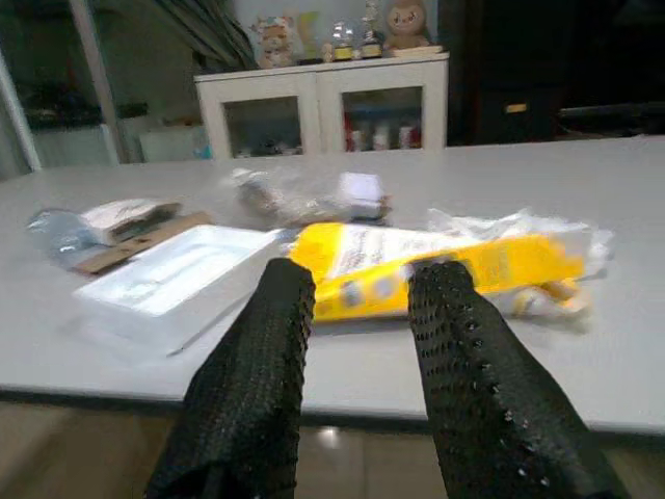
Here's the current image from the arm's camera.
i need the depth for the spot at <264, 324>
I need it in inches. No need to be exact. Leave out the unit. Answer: 3
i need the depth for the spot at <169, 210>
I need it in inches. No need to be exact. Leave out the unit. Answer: 21
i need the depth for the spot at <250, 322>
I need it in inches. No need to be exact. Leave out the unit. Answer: 3
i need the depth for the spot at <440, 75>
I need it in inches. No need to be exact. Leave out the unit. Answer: 47
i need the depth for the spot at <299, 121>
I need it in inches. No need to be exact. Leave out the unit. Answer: 51
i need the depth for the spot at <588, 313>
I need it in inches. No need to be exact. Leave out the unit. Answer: 12
